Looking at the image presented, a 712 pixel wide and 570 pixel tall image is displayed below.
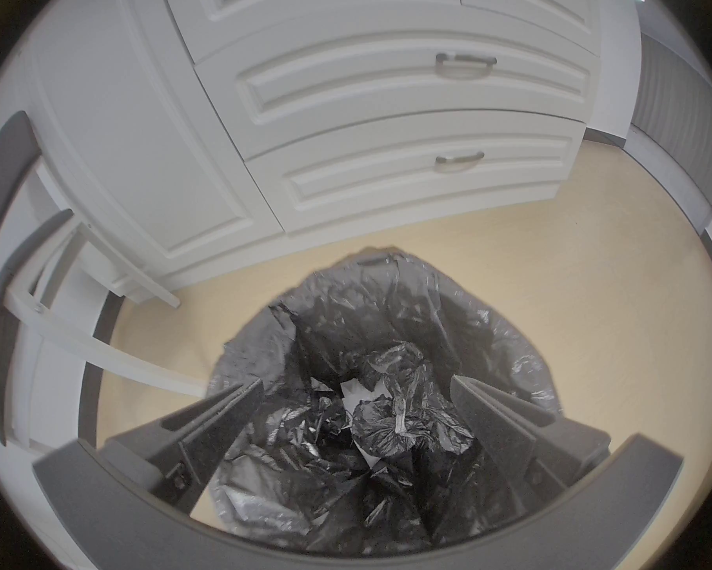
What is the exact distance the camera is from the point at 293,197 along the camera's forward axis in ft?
1.231

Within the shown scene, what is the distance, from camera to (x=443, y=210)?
46.4 cm

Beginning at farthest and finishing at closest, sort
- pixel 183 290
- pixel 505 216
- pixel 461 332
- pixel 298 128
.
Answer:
pixel 183 290 > pixel 505 216 > pixel 298 128 > pixel 461 332

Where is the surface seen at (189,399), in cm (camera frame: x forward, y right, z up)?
(35.3, -39.1, -27.2)

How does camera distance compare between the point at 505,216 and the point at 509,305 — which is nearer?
the point at 509,305

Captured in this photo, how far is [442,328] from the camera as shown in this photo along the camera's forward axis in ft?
0.456

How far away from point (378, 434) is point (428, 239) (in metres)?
0.417

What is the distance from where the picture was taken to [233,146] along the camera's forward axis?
0.267m

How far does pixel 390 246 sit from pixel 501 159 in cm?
32.6

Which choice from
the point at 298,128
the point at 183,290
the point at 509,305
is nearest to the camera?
the point at 298,128

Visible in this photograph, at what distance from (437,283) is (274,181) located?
349mm

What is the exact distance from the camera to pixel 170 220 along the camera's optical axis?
34.7 centimetres

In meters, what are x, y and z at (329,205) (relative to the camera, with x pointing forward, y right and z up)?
(0.405, -0.055, 0.166)

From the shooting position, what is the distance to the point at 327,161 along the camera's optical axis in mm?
326

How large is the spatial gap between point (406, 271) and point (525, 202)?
600 mm

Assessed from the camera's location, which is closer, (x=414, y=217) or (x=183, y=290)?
(x=414, y=217)

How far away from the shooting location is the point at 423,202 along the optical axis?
438mm

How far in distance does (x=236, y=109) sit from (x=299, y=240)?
31.5 centimetres

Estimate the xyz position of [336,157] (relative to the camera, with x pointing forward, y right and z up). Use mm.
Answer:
(321, -33, 225)

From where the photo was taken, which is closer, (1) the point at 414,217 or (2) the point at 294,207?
(2) the point at 294,207

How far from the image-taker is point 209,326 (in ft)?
1.493

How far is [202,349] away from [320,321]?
0.468 meters

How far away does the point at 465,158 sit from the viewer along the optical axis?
1.105 feet
